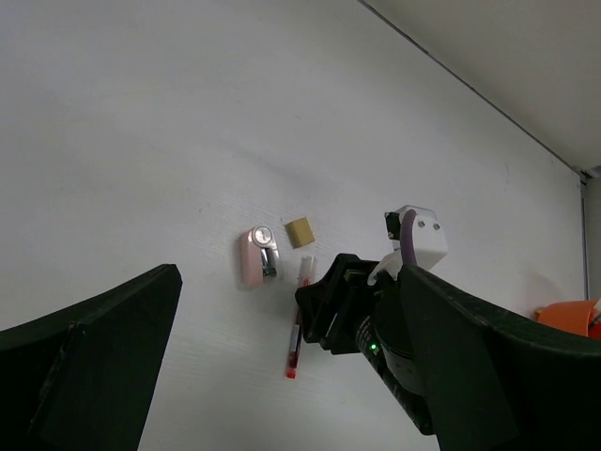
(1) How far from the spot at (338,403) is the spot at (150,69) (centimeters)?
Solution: Straight line: 43.7 cm.
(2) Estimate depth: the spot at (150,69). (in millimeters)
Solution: The spot at (150,69) sits about 407 mm away.
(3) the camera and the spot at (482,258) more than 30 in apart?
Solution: no
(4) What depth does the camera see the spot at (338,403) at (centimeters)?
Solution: Estimated at 42.9 cm.
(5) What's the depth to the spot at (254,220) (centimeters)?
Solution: About 42.8 cm from the camera.
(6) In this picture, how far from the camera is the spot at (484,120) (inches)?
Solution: I'd estimate 27.8 in.
